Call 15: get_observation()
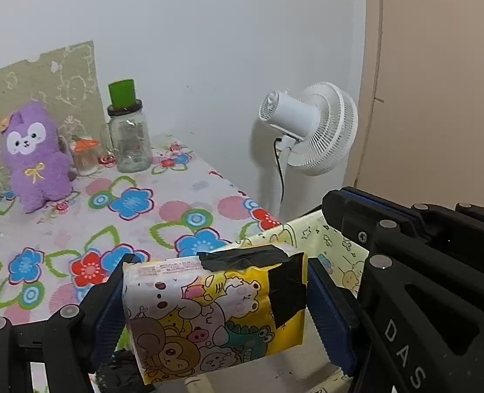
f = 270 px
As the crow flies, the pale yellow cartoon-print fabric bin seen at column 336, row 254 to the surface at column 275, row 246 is 0.189 m.
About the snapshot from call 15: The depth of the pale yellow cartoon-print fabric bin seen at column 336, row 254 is 0.275 m.
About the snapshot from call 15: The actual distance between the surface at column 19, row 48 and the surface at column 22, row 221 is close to 0.366 m.
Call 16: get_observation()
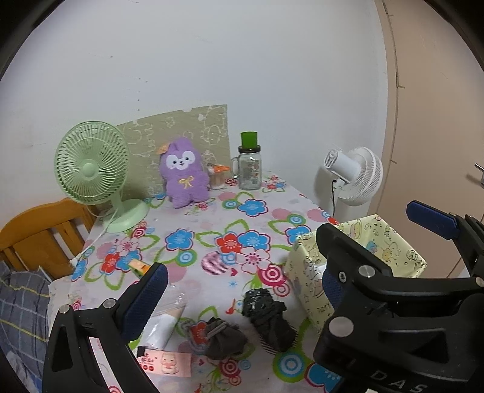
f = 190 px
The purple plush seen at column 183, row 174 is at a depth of 0.526 m.
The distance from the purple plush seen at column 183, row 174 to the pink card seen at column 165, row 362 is 0.477 m.
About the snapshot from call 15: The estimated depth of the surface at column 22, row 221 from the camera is 0.388 m.
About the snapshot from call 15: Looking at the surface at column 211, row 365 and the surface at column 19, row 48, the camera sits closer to the surface at column 211, row 365.
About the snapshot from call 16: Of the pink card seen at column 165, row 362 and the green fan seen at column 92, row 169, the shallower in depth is the pink card.
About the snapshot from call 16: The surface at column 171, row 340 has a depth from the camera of 0.222 m.
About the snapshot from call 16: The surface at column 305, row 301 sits 0.246 m from the camera.
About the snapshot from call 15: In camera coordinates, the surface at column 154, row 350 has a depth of 0.084 m.
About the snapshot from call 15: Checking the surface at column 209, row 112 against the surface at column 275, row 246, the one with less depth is the surface at column 275, row 246.
